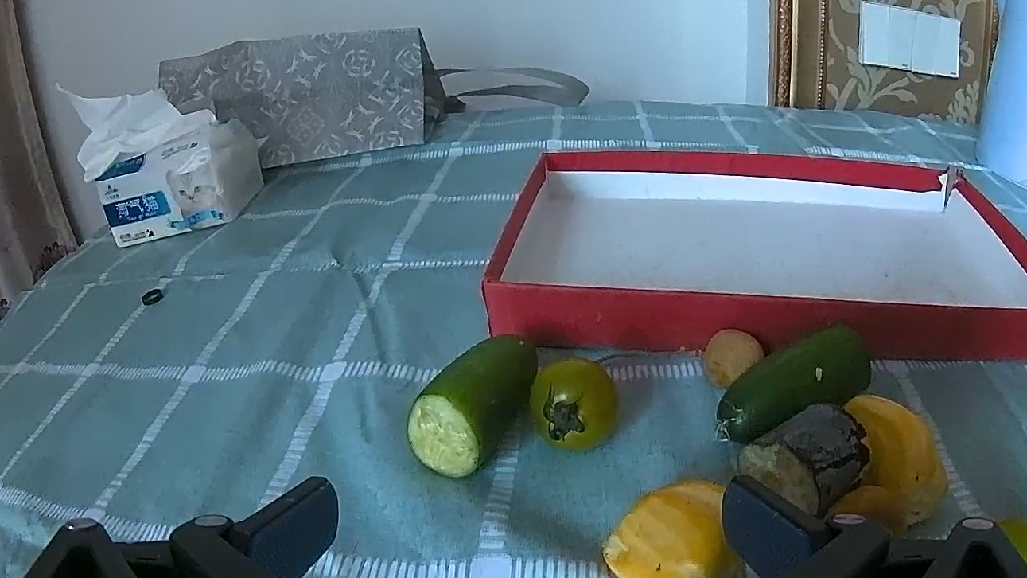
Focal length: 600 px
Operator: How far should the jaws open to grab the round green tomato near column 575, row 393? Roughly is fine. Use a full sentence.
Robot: In reality, the round green tomato near column 575, row 393 is 3 cm wide.
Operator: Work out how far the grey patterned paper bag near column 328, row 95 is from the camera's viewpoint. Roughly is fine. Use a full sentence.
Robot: Seen from the camera, the grey patterned paper bag near column 328, row 95 lies at a depth of 52 cm.
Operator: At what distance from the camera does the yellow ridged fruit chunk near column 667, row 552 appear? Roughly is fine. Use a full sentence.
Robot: The yellow ridged fruit chunk near column 667, row 552 is at a depth of 16 cm.
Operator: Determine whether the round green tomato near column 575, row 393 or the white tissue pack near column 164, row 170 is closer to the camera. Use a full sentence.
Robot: In this photo, of the round green tomato near column 575, row 393 and the white tissue pack near column 164, row 170, the one closer to the camera is the round green tomato.
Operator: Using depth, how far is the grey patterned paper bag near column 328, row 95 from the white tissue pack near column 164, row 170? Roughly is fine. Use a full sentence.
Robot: Between the grey patterned paper bag near column 328, row 95 and the white tissue pack near column 164, row 170, the distance is 18 cm.
